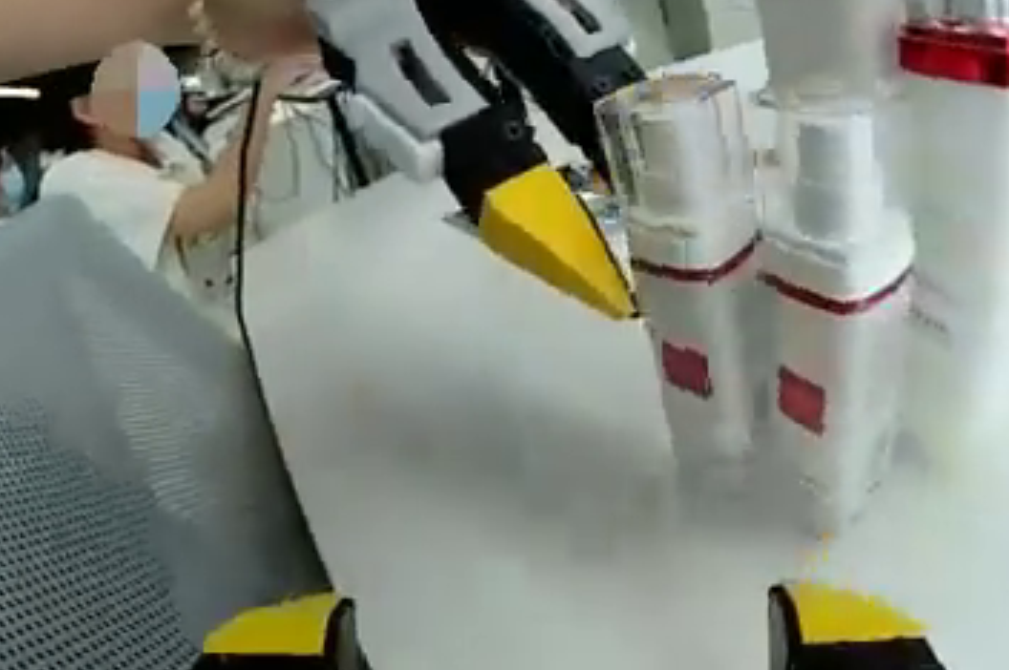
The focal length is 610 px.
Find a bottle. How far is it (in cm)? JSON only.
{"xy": [675, 144], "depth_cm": 11.9}
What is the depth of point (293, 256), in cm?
50.9
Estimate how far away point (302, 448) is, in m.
0.264
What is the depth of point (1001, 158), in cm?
10.6
